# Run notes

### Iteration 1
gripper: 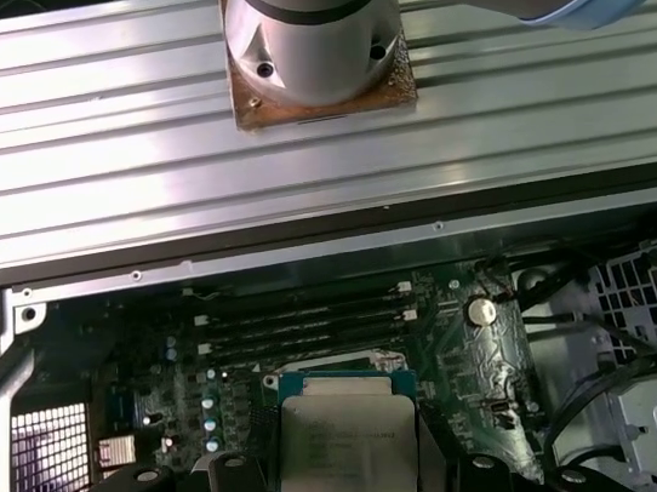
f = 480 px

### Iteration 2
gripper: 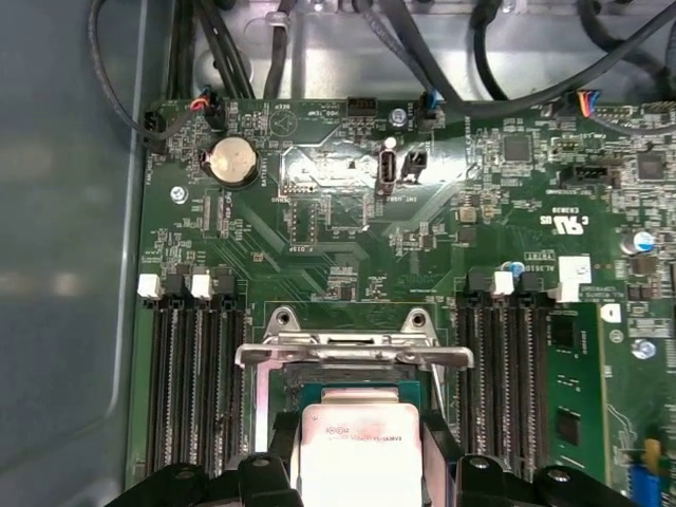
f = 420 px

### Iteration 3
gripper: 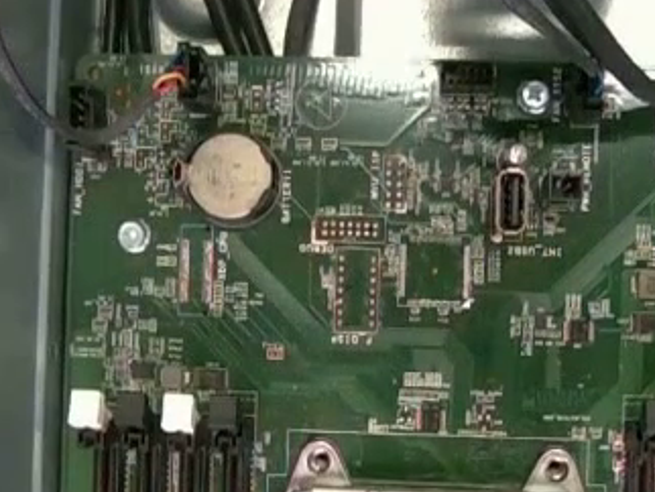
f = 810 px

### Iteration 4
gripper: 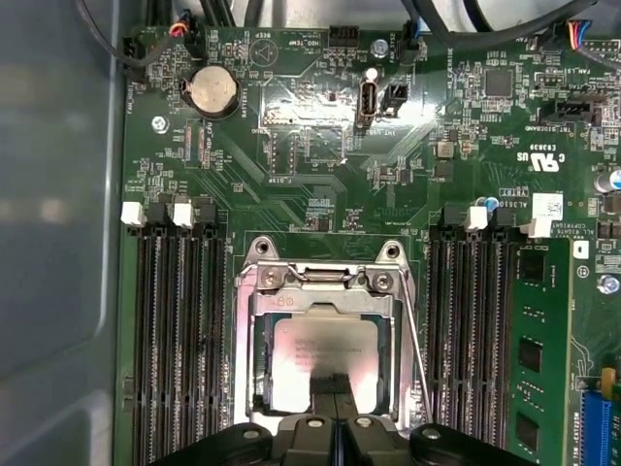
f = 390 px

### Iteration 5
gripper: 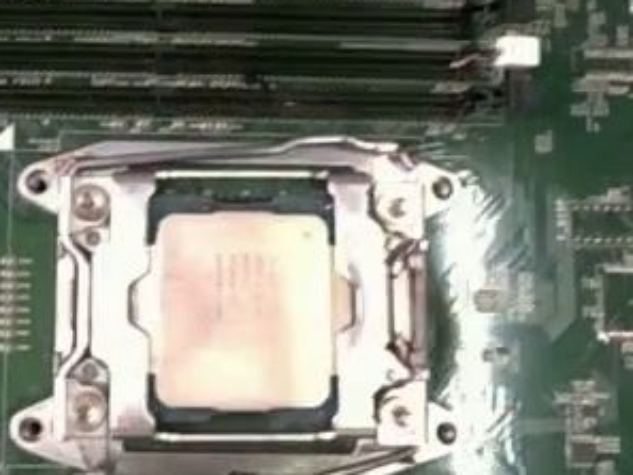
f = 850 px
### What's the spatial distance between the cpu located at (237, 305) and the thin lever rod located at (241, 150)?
35 mm

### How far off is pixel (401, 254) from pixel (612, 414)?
63 mm

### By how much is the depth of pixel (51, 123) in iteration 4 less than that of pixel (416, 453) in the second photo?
20 mm

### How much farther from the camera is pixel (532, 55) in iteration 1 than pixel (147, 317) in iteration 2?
254 mm

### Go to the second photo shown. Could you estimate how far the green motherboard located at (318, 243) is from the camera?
178 mm

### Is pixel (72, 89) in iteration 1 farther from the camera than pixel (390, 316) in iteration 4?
yes

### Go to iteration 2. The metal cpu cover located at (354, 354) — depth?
157 mm

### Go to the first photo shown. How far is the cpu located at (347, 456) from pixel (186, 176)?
311 mm

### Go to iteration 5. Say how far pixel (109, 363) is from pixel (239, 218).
43 mm

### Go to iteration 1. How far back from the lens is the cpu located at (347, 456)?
148 mm

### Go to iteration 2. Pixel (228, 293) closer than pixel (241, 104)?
yes

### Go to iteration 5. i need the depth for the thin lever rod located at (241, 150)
192 mm

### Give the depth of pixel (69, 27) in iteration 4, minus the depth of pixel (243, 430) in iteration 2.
-33 mm

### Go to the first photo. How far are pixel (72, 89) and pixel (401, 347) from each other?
363 mm

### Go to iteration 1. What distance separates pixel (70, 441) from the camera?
287 mm

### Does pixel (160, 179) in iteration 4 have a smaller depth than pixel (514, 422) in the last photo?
yes

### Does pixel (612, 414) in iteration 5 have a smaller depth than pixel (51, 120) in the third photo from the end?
no

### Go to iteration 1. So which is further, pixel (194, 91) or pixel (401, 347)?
pixel (194, 91)

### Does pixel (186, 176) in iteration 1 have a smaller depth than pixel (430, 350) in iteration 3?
no

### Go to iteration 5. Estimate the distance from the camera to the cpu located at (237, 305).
187 mm

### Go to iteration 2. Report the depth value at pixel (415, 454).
148 mm

